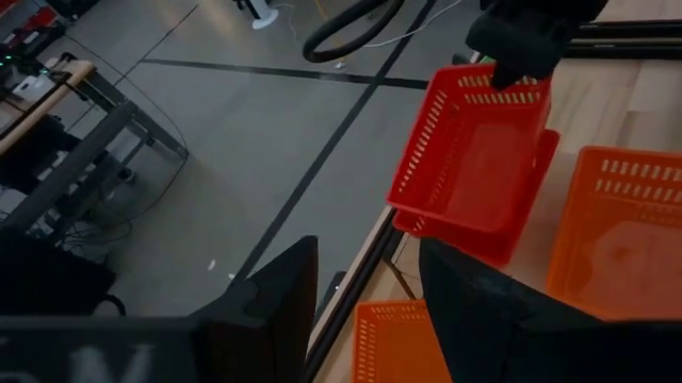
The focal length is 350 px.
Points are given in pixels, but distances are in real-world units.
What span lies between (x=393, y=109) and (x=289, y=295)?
205.7 cm

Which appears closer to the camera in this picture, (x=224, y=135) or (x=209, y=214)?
(x=209, y=214)

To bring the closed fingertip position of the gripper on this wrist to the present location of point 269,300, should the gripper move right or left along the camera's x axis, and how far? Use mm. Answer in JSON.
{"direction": "left", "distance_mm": 24}

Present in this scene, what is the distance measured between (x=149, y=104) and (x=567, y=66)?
359.8cm

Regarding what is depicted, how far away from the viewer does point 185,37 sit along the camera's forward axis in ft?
12.917

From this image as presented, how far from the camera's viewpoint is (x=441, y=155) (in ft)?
1.215

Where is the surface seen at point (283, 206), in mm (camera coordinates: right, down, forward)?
(-330, 68, 1929)

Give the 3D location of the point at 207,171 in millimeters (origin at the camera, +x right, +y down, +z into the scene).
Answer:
(-946, -160, 2400)

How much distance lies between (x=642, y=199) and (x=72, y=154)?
2.313 meters

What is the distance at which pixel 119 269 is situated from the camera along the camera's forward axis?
2.170m

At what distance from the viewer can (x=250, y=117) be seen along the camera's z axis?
2.581 meters

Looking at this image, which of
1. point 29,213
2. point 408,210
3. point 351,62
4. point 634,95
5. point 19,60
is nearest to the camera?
point 408,210

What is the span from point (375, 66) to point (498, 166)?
2171 mm

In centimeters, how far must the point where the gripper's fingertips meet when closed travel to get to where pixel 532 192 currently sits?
25.8

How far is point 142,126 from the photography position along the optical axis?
2494 millimetres

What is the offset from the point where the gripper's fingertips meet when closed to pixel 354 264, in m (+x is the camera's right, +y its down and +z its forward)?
(0.008, 0.094, 0.452)

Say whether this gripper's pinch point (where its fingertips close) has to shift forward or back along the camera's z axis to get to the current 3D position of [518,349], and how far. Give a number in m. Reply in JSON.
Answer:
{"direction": "back", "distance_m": 0.050}

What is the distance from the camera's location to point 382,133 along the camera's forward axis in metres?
1.952

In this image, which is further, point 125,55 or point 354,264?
point 125,55

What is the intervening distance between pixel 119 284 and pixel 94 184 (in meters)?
0.735

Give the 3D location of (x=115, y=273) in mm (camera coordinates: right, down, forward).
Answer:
(-1437, 501, 2160)

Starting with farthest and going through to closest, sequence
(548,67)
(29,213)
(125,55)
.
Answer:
(125,55) → (29,213) → (548,67)

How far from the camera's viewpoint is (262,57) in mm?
3071

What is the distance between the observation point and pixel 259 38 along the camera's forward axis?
3303mm

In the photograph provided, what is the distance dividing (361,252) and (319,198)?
4.291ft

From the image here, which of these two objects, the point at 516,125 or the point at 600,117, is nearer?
the point at 516,125

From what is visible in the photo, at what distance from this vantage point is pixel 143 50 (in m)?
3.984
